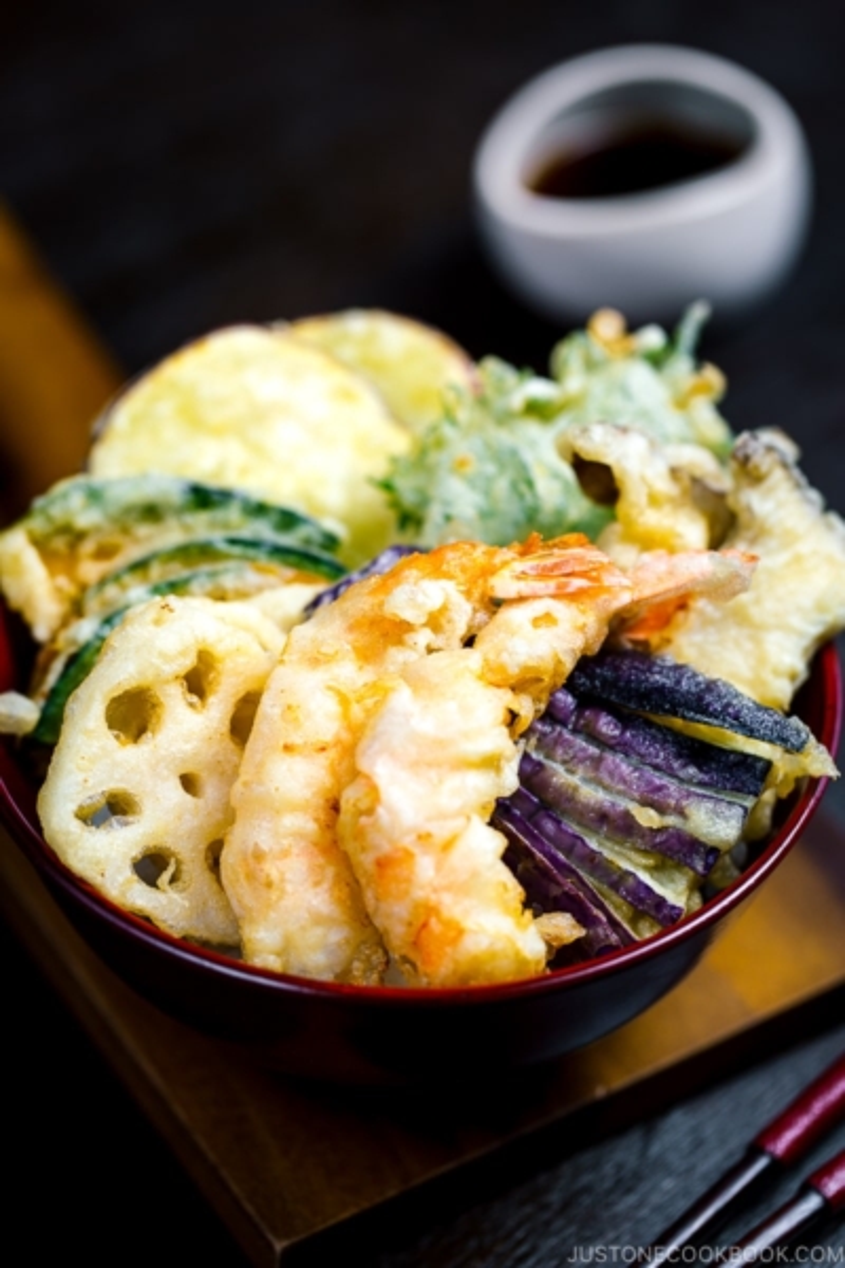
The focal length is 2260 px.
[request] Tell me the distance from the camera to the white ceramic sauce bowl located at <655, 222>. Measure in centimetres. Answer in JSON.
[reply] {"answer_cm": 48.9}
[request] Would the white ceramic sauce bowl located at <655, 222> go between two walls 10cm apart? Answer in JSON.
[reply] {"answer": true}
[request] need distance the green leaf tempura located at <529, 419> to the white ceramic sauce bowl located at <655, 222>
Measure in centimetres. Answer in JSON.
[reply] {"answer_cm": 10.2}
